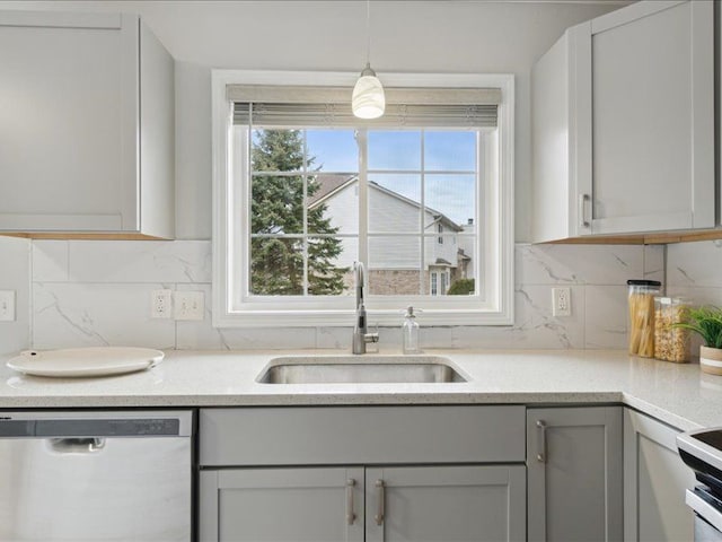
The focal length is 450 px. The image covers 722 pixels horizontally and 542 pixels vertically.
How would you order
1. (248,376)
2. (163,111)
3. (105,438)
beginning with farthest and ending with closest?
(163,111)
(248,376)
(105,438)

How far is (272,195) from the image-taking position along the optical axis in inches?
81.0

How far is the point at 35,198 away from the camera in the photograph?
1539 millimetres

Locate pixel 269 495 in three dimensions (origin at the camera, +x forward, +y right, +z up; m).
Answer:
(1.27, -0.26, -0.64)

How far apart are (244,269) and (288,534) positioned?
111 cm

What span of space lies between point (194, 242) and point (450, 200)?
1.17 meters

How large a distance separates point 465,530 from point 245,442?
68 centimetres

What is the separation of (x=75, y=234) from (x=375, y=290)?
123 centimetres

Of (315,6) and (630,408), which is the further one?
(315,6)

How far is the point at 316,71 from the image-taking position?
1938 millimetres

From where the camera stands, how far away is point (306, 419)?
1277 millimetres

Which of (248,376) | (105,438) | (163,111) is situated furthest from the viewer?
(163,111)

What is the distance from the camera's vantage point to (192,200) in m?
1.93

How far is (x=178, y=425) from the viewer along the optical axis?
4.09 feet

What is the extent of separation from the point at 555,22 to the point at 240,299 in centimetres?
188

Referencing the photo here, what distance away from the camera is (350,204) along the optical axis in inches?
81.6

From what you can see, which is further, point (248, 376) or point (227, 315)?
point (227, 315)

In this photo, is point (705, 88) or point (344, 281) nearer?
point (705, 88)

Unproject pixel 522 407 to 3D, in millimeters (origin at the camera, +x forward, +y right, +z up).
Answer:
(1303, 473, -397)

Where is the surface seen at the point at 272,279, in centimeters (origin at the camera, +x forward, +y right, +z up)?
(205, -41, -4)

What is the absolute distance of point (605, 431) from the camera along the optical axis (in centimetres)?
130

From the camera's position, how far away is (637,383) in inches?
54.2

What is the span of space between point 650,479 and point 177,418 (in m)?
1.30
